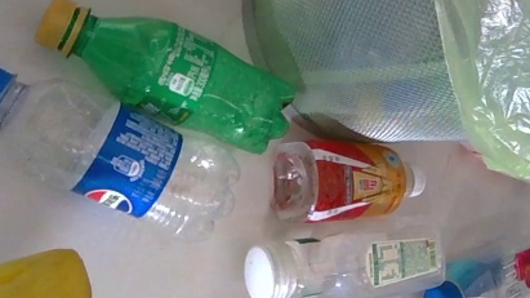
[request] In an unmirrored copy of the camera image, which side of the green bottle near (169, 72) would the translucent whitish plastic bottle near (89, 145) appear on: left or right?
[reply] left
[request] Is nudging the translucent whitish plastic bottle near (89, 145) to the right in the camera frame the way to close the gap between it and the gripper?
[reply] yes
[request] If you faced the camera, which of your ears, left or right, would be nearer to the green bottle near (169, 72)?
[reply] right
